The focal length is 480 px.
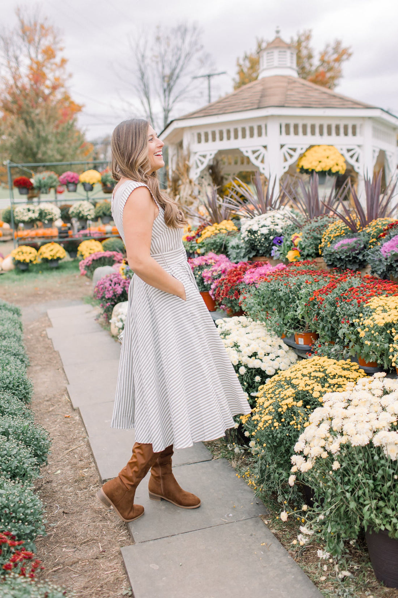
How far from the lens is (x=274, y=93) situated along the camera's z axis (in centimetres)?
1005

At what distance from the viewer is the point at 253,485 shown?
2.63m

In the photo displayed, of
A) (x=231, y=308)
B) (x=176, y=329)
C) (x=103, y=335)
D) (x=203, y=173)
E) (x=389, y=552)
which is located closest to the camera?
(x=389, y=552)

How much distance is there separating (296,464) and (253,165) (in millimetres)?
10804

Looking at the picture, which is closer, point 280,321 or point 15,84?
point 280,321

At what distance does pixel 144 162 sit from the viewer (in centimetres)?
211

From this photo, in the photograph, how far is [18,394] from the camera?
11.6 feet

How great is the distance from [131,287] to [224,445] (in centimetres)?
140

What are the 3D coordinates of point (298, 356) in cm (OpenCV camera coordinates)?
(71, 41, 345)

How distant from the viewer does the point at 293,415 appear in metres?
2.31

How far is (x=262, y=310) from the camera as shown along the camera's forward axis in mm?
3584

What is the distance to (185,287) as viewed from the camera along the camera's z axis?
2254 millimetres

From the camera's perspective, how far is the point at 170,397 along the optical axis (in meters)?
2.14

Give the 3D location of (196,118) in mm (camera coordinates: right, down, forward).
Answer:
(-48, -3663, 9812)

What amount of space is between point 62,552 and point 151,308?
1.19 m

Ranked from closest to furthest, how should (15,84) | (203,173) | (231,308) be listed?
(231,308)
(203,173)
(15,84)

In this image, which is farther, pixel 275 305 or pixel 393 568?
pixel 275 305

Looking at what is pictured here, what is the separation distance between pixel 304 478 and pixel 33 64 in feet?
80.1

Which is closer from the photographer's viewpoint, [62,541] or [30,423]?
[62,541]

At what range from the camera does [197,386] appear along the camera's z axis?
220 cm

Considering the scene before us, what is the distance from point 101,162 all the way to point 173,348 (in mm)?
10005

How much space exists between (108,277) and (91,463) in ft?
13.3

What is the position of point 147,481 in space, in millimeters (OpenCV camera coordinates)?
(-302, 1064, 2828)
